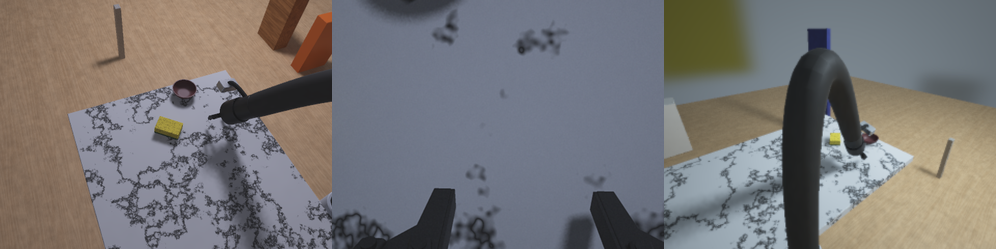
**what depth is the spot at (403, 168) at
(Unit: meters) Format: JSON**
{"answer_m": 0.157}

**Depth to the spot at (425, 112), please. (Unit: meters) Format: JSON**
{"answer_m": 0.157}

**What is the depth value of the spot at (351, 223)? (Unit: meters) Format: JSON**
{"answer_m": 0.162}

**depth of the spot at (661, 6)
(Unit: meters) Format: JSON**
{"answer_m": 0.132}

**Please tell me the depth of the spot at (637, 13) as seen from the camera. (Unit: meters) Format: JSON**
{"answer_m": 0.135}

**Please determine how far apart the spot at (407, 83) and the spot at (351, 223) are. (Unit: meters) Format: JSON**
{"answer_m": 0.080}

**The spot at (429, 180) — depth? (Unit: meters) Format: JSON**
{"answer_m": 0.153}

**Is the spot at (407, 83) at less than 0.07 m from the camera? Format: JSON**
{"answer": false}

